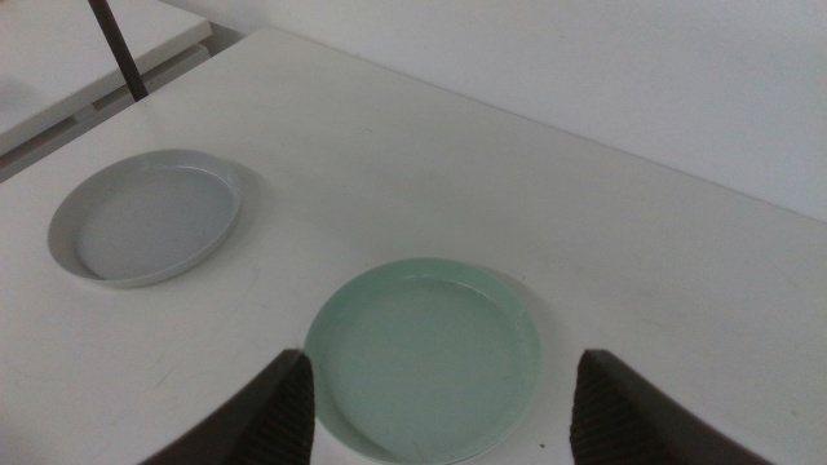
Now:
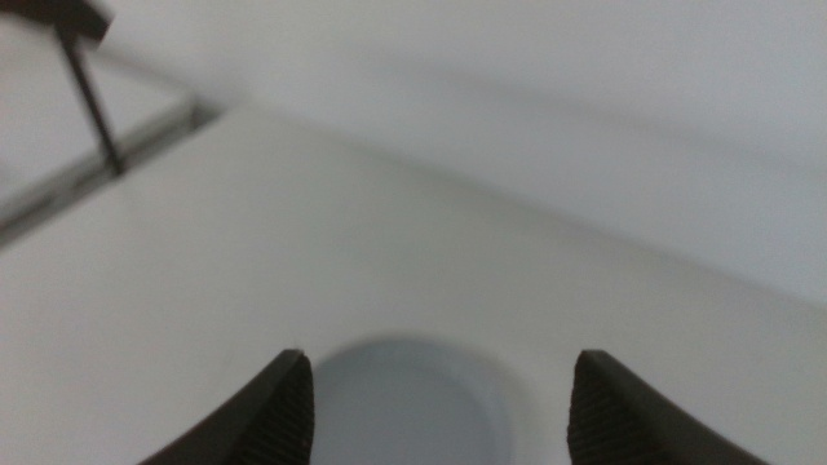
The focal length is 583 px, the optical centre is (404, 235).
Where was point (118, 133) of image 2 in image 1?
[134, 59]
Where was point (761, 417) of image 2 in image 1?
[785, 350]
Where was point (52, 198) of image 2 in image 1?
[73, 121]
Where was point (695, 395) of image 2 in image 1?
[719, 327]
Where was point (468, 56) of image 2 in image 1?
out of view
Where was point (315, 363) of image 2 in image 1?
[337, 286]
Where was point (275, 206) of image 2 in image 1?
[296, 132]
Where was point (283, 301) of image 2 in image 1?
[305, 226]
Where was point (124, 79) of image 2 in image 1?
[142, 1]
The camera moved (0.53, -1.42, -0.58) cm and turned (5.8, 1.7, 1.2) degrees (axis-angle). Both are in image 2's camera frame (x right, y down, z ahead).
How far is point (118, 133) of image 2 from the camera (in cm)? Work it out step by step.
Match in image 1: (134, 59)
Lens distortion: small
Without the rotation = (134, 59) rotated by (-5.8, -1.7, -1.2) degrees = (117, 125)
Disparity in y = 125 - 133 = -8 px, too small to triangulate
Depth by eye: about 86.9 cm
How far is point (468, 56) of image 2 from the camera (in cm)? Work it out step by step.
Match in image 1: out of view, so can't triangulate
Depth by eye: about 61.7 cm
